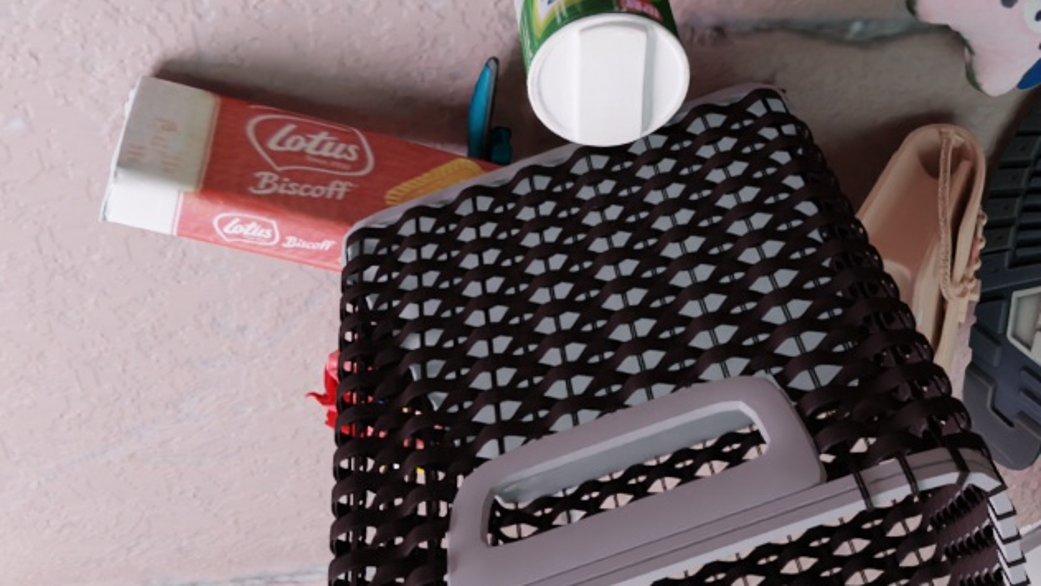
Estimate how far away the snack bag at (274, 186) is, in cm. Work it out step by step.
Edges: (136, 84), (488, 171)
Actual size: about 17.6 cm
Size in pixels = sqrt((488 - 136)^2 + (171 - 84)^2) = 363 px
Focal length: about 1510 px
Depth = focal length * actual size / size in pixels = 1510 * 17.6 / 363 = 73.2 cm
